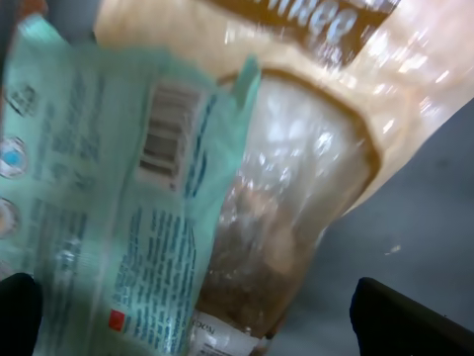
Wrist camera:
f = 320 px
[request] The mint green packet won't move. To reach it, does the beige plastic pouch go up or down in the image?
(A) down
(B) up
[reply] (A)
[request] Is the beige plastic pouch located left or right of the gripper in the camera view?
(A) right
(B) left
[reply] (A)
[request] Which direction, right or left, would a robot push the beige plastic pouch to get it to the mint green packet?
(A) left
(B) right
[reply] (A)
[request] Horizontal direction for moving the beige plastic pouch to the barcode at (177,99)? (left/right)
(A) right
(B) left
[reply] (B)
